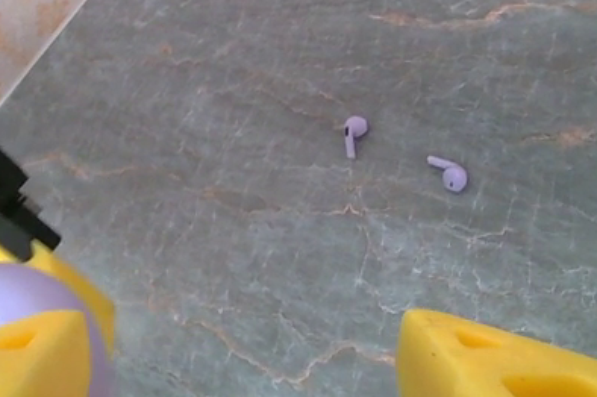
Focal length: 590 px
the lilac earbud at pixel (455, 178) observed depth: 0.390 m
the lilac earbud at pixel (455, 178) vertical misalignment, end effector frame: 0.137 m down
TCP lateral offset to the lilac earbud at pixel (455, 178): 0.141 m right
